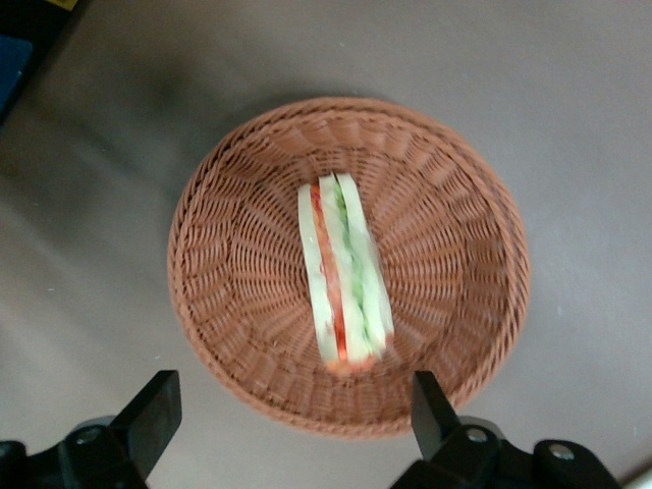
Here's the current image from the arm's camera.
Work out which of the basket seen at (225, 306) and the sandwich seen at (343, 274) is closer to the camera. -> The sandwich
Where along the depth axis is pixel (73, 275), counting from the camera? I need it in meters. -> 0.409 m
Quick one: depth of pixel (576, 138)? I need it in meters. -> 0.315 m
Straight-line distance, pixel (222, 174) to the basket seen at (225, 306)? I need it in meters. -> 0.131 m
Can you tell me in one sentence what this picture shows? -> A robot gripper's two black fingers are at the bottom of a view looking down on a round brown woven basket with a sandwich in it, on a grey surface.
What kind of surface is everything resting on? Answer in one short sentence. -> Everything is on a smooth, plain grey surface.
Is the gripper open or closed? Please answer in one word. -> Open
